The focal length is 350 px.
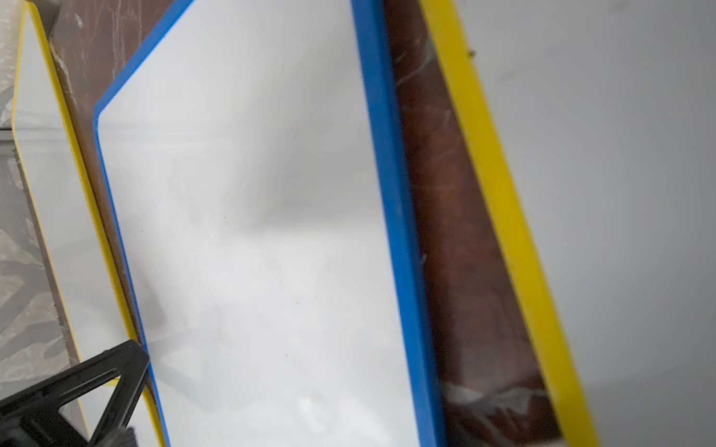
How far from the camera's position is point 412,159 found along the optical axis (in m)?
0.095

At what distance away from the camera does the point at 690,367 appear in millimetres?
73

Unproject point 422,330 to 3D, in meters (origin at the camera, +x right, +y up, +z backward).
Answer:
(0.017, -0.027, -0.099)

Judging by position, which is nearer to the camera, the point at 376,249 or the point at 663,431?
the point at 663,431

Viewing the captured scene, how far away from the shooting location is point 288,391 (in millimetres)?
134

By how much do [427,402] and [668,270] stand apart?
58 millimetres

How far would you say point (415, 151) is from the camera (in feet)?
0.310

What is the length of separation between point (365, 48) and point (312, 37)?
0.019 metres

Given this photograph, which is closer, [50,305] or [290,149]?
[290,149]

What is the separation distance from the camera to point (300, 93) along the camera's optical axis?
0.109 m

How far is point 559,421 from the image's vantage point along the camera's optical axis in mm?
85

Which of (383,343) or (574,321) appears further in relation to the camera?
(383,343)

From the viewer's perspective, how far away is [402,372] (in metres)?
0.104

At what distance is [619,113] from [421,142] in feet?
0.118

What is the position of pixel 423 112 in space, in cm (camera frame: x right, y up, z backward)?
(1.5, 2.5, -9.2)

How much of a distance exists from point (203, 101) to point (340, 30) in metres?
0.070

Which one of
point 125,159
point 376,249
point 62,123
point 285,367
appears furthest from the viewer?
point 62,123

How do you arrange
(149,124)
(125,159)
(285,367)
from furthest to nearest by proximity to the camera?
(125,159)
(149,124)
(285,367)

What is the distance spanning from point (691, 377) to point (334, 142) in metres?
0.086

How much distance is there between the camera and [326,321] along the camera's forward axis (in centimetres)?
11.7

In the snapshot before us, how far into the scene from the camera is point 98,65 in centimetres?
19.4

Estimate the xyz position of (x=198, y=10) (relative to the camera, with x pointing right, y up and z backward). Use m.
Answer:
(-0.062, 0.076, -0.131)

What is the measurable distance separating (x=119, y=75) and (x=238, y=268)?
0.132 metres
